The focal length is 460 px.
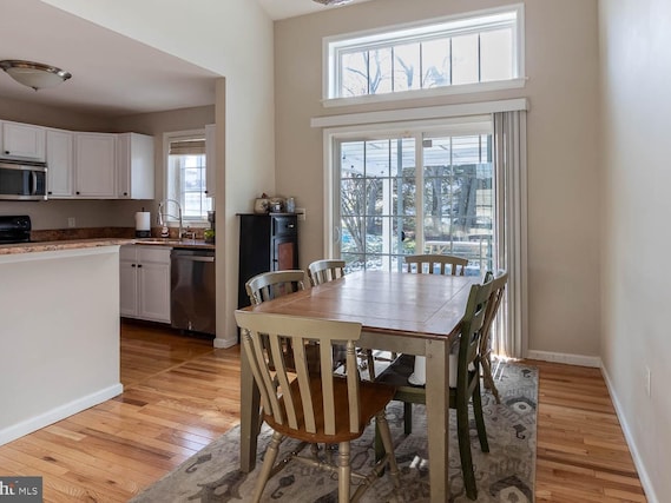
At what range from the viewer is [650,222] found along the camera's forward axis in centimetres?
209

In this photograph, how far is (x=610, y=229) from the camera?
3238mm

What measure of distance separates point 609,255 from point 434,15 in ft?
8.58

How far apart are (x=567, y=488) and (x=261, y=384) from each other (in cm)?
148

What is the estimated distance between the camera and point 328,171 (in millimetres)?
4762

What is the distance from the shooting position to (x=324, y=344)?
1571 mm

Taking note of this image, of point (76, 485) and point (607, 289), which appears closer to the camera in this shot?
point (76, 485)

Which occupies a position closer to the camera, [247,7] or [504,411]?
[504,411]

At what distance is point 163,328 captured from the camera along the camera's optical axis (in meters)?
5.15

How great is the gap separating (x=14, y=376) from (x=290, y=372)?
5.45 feet

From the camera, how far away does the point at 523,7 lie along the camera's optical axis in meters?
3.93

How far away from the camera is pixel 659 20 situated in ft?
6.36

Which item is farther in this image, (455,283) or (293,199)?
(293,199)

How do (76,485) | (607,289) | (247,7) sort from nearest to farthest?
(76,485) < (607,289) < (247,7)

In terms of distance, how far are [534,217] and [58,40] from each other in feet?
12.9

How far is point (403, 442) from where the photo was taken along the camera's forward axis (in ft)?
8.31

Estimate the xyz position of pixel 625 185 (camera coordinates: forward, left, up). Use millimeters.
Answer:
(2687, -1684, 384)

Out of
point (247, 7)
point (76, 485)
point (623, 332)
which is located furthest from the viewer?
point (247, 7)

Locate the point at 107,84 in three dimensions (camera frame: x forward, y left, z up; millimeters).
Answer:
(4502, 2199, 1618)

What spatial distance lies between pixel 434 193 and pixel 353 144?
3.31 ft

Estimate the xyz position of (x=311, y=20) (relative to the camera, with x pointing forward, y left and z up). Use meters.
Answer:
(4.80, 0.24, 2.39)

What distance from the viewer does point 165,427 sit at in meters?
2.74

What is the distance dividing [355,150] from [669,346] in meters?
3.46
